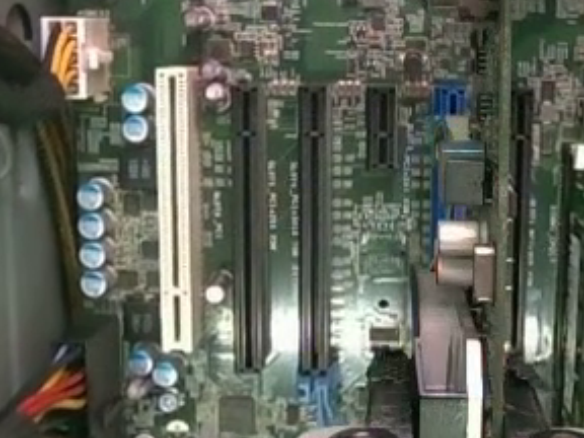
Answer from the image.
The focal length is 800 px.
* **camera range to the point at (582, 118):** 23.3 centimeters
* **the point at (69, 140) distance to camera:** 25.3 centimeters
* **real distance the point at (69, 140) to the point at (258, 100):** 5.9 centimeters
